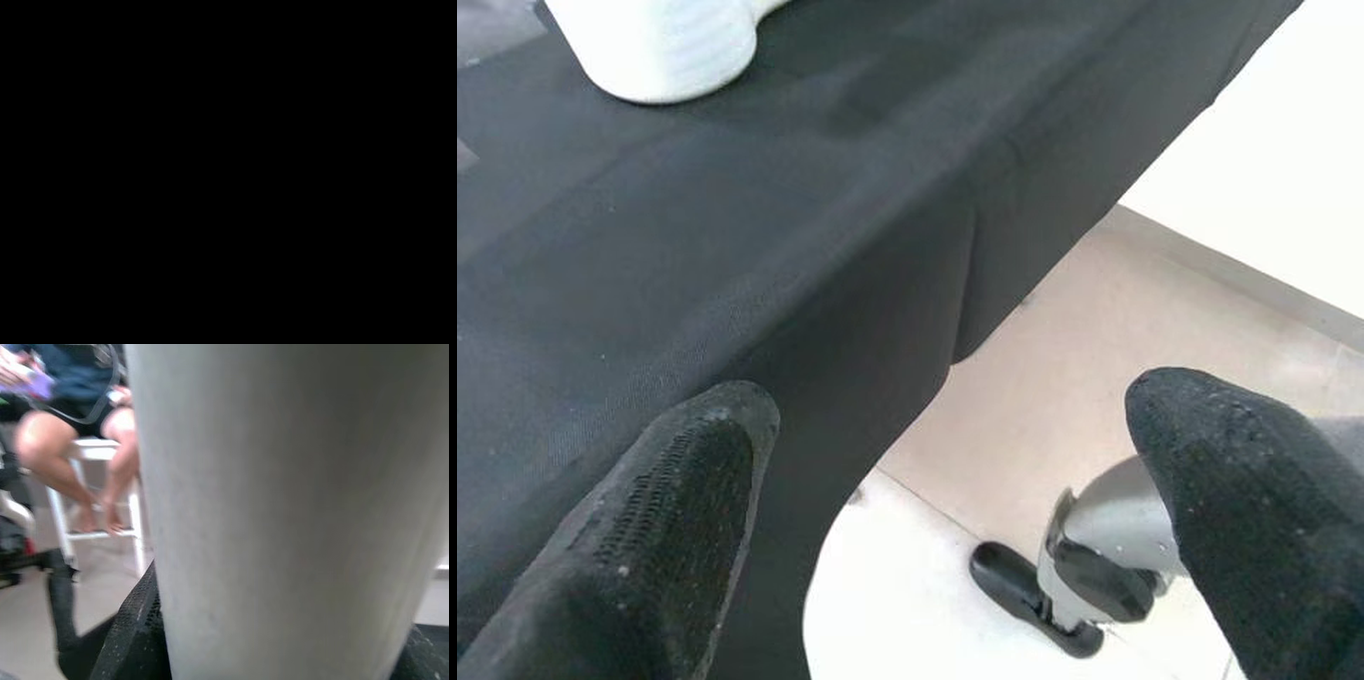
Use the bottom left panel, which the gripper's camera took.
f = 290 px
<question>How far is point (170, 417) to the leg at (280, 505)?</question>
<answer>2.4 centimetres</answer>
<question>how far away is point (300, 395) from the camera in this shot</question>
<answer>4.2 centimetres</answer>
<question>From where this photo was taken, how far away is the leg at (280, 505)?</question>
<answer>4.8 centimetres</answer>
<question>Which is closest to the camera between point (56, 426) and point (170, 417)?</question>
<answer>Point (170, 417)</answer>
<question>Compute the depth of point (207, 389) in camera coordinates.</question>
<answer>4.4 centimetres</answer>
